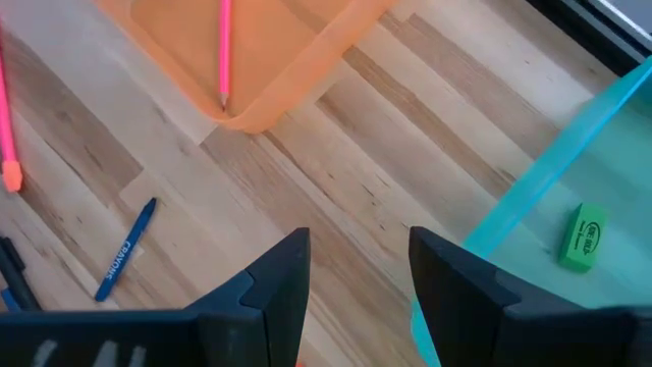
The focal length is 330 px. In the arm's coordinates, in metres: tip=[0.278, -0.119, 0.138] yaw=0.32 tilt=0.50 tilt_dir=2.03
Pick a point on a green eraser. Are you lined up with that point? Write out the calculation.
Green eraser: pixel (582, 237)
Spot straight below the gripper: (360, 234)
Gap right in the picture: about 0.164 m
Gap up in the picture: about -0.001 m
Picture right, in the arm's axes = (cos(yaw), sin(yaw)) = (cos(0.32), sin(0.32)) = (0.949, 0.315)
Picture up, in the arm's axes = (-sin(yaw), cos(yaw)) = (-0.315, 0.949)
Move = gap right * picture right + gap up * picture up = 0.164 * (0.949, 0.315) + (-0.001) * (-0.315, 0.949) = (0.156, 0.051) m
New position = tip + move = (0.278, -0.119) + (0.156, 0.051) = (0.434, -0.068) m
Distance to move = sqrt(0.156^2 + 0.051^2) = 0.164 m
Lined up (within 0.02 m)? 0.164 >= 0.02, so no
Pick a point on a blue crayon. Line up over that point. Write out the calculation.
Blue crayon: pixel (126, 250)
Spot straight below the gripper: (360, 234)
Gap right in the picture: about -0.184 m
Gap up in the picture: about -0.014 m
Picture right, in the arm's axes = (cos(yaw), sin(yaw)) = (cos(0.32), sin(0.32)) = (0.949, 0.315)
Picture up, in the arm's axes = (-sin(yaw), cos(yaw)) = (-0.315, 0.949)
Move = gap right * picture right + gap up * picture up = -0.184 * (0.949, 0.315) + (-0.014) * (-0.315, 0.949) = (-0.170, -0.071) m
New position = tip + move = (0.278, -0.119) + (-0.170, -0.071) = (0.108, -0.190) m
Distance to move = sqrt((-0.170)^2 + (-0.071)^2) = 0.184 m
Lined up before the move (within 0.02 m)? 0.184 >= 0.02, so no
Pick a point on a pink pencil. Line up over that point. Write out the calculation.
Pink pencil: pixel (223, 51)
Spot straight below the gripper: (360, 234)
Gap right in the picture: about -0.111 m
Gap up in the picture: about 0.147 m
Picture right, in the arm's axes = (cos(yaw), sin(yaw)) = (cos(0.32), sin(0.32)) = (0.949, 0.315)
Picture up, in the arm's axes = (-sin(yaw), cos(yaw)) = (-0.315, 0.949)
Move = gap right * picture right + gap up * picture up = -0.111 * (0.949, 0.315) + 0.147 * (-0.315, 0.949) = (-0.152, 0.105) m
New position = tip + move = (0.278, -0.119) + (-0.152, 0.105) = (0.126, -0.014) m
Distance to move = sqrt((-0.152)^2 + 0.105^2) = 0.185 m
Lined up before the move (within 0.02 m)? 0.185 >= 0.02, so no
